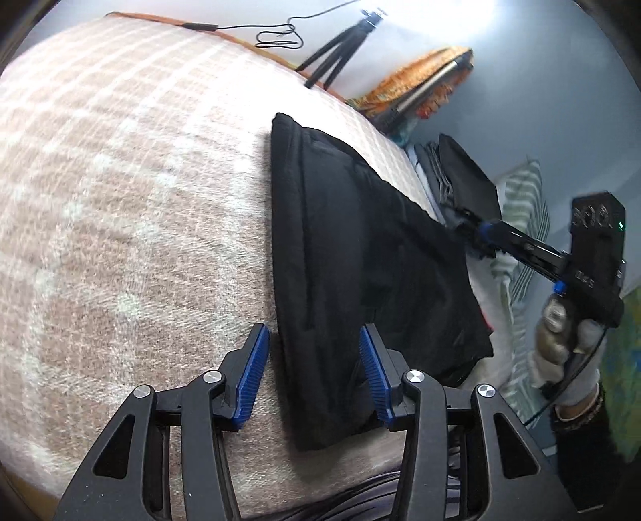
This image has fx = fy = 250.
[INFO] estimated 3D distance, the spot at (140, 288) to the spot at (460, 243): 39.9 centimetres.
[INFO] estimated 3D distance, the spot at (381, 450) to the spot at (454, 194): 42.7 centimetres.
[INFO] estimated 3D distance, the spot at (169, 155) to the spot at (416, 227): 24.9 centimetres.
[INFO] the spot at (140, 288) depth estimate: 9.2 centimetres.
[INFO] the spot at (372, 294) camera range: 16.5 centimetres.
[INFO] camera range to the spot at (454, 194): 39.6 centimetres.
